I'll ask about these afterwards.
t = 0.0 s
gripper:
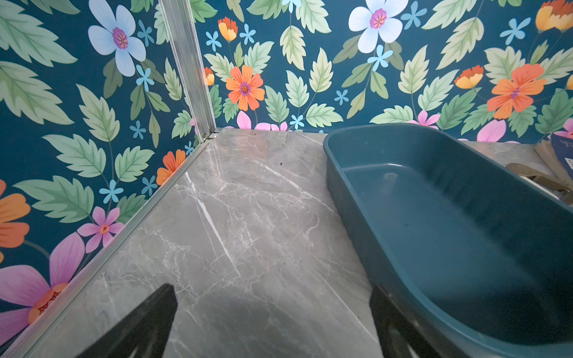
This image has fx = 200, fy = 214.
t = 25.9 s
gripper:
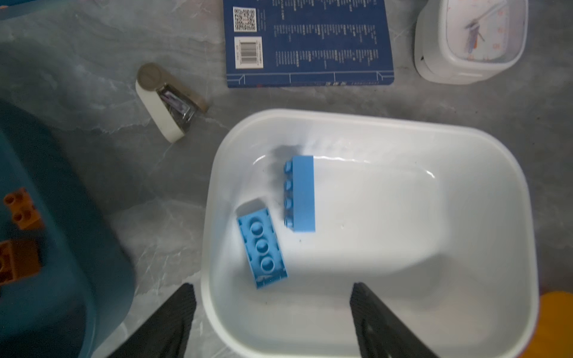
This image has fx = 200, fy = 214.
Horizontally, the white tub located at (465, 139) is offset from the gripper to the right.
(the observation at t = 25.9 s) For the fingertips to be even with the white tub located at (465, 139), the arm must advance 10 centimetres.
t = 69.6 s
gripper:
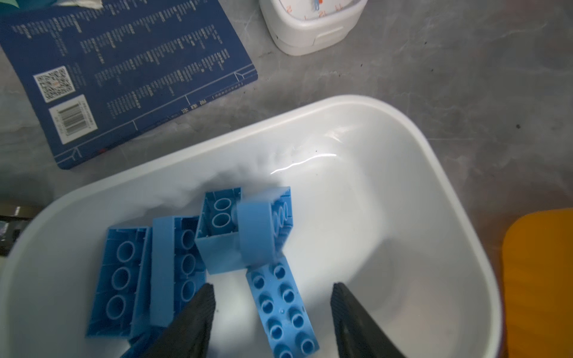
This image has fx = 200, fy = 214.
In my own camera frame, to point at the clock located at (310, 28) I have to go up.
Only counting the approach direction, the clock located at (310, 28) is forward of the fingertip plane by 14 centimetres.
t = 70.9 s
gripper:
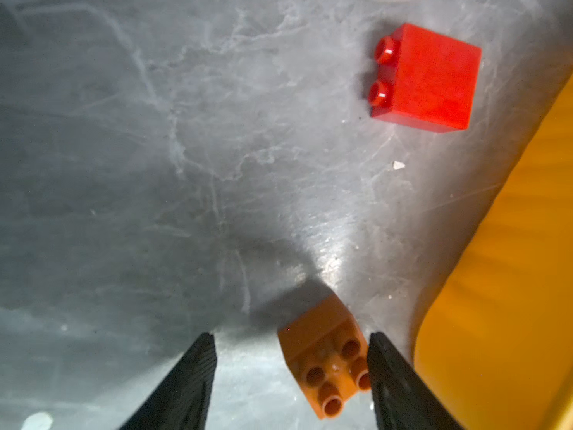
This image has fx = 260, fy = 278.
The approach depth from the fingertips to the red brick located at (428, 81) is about 5 centimetres.
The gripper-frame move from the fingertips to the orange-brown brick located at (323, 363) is 1 centimetre to the right, 1 centimetre down and 0 centimetres forward.
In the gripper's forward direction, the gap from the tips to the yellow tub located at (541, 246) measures 2 centimetres.
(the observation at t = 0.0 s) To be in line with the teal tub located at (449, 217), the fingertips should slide 20 centimetres to the right.
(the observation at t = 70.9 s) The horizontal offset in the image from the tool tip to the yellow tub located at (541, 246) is 10 centimetres to the right.
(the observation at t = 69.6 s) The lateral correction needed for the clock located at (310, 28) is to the right.
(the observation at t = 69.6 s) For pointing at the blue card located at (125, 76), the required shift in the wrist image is up.
